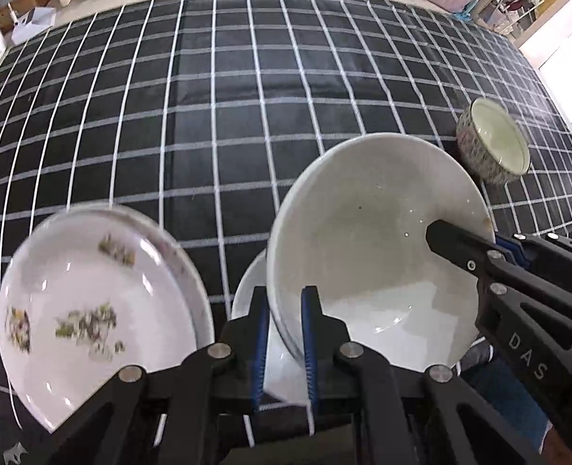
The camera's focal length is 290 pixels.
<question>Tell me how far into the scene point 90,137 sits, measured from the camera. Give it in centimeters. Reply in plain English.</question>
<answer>The depth of point 90,137 is 23.9 cm.</answer>
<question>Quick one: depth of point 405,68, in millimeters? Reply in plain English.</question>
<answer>The distance between the lens and point 405,68 is 323 mm.</answer>
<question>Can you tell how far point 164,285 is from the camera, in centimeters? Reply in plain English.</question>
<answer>The camera is separated from point 164,285 by 18.0 cm.</answer>
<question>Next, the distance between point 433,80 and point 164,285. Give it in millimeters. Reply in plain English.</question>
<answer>The segment joining point 433,80 and point 164,285 has a length of 404 mm.</answer>
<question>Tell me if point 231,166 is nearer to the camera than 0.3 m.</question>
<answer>Yes</answer>
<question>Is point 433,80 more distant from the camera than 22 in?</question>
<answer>No</answer>
